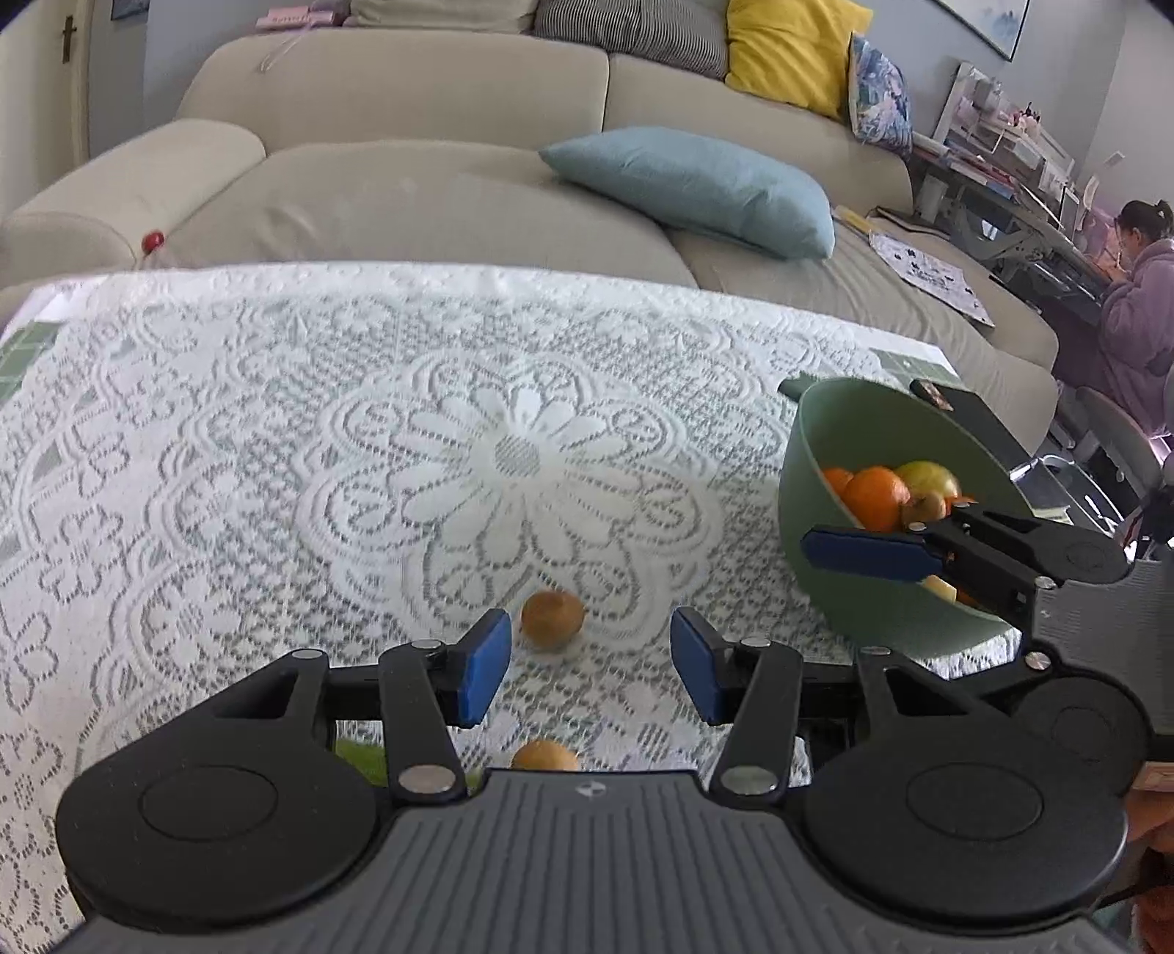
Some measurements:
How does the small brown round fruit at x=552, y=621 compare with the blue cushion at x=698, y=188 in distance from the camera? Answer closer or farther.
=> Closer.
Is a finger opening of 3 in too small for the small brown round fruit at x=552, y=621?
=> No.
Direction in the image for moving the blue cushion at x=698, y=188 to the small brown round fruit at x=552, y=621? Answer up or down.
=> Down.
